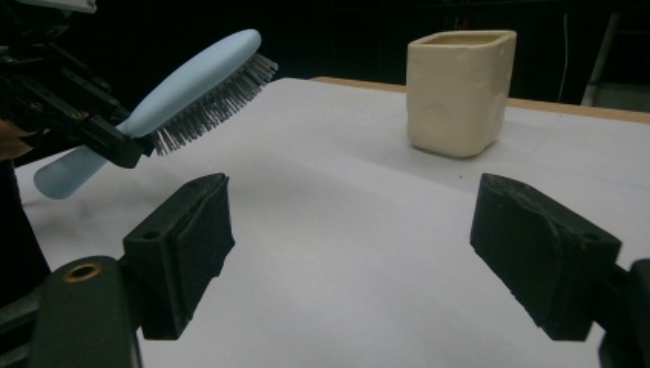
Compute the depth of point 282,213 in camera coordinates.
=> 287 millimetres
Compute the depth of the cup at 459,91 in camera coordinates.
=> 293 millimetres
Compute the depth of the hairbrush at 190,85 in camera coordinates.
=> 220 millimetres
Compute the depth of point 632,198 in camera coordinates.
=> 250 millimetres
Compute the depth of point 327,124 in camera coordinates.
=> 455 millimetres
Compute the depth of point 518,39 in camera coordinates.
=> 1394 millimetres
